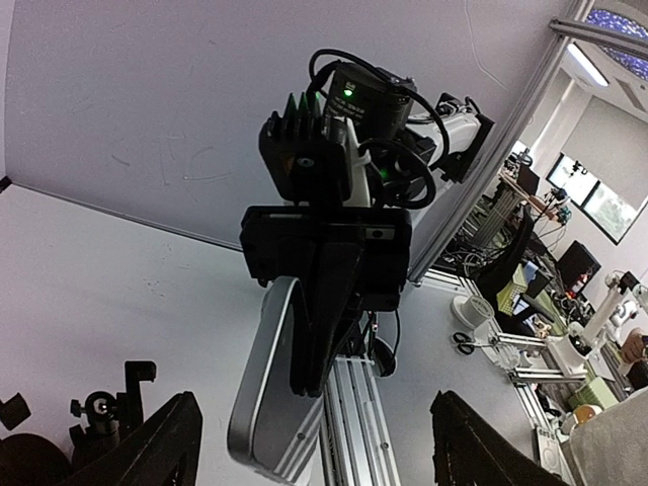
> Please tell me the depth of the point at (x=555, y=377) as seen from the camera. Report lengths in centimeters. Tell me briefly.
76.0 centimeters.
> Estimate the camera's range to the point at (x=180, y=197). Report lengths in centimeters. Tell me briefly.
Depth: 67.4 centimeters.
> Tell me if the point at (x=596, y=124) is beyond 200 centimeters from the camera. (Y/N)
Y
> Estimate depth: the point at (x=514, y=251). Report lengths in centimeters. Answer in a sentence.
It's about 165.1 centimeters away.
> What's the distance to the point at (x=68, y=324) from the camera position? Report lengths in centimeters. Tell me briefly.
Depth: 41.8 centimeters.
